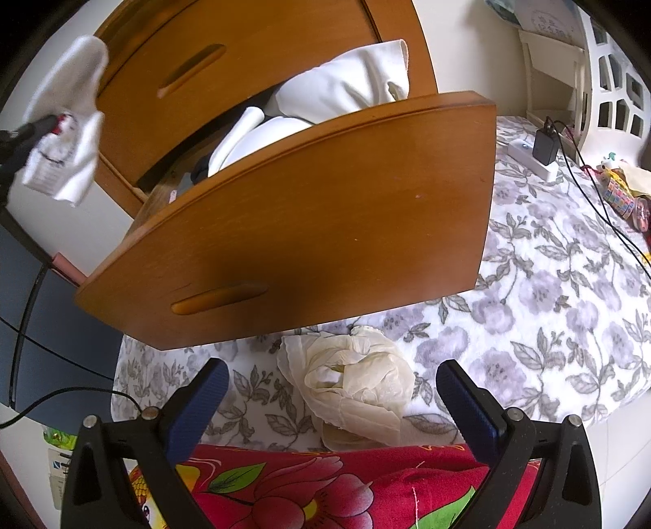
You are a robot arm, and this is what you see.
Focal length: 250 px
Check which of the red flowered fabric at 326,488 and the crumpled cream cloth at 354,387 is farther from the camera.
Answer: the crumpled cream cloth
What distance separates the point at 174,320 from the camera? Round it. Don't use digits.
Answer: twenty centimetres
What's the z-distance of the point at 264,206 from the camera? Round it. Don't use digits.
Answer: eleven centimetres
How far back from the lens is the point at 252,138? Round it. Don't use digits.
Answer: twenty-one centimetres
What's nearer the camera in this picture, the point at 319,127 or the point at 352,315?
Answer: the point at 319,127
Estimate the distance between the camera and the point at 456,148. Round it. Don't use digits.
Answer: eight centimetres
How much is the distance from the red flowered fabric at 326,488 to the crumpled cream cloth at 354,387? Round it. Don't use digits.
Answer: seventeen centimetres
